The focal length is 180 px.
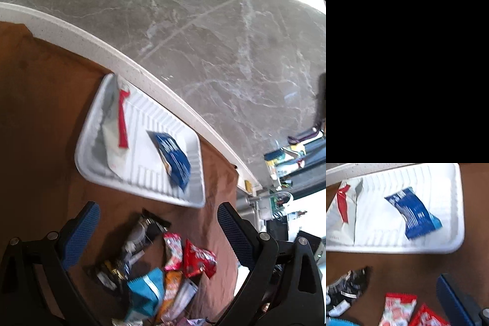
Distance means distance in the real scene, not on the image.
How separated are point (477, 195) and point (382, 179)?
0.699ft

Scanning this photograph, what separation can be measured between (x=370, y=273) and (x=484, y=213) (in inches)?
8.39

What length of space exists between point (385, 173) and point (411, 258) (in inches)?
8.28

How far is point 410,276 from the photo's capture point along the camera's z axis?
10.71 inches

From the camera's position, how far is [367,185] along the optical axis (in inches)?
16.22

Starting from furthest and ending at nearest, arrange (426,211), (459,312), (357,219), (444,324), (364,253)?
(357,219), (364,253), (426,211), (444,324), (459,312)

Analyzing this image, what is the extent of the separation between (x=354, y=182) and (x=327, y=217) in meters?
0.104

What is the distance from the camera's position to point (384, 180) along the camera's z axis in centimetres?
39.3

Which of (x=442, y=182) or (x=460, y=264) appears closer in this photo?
(x=460, y=264)

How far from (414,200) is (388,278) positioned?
0.432 ft

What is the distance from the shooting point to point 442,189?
339 millimetres

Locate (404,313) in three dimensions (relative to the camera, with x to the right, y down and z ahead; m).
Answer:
(-0.002, 0.091, 0.232)

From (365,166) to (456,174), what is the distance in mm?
219

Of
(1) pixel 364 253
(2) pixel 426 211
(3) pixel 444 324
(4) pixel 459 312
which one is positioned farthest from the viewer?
(1) pixel 364 253

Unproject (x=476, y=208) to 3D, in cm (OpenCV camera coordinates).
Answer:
(11.8, -5.7, 29.0)

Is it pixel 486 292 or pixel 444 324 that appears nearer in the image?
pixel 444 324

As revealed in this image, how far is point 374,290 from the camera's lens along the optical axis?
0.911ft

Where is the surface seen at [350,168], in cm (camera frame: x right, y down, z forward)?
(-13.6, -18.7, 40.3)

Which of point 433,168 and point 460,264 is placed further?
point 433,168

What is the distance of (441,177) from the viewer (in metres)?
0.352

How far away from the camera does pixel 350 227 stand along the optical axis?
34.5cm

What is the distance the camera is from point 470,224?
11.03 inches

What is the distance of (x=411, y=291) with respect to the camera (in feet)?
0.853
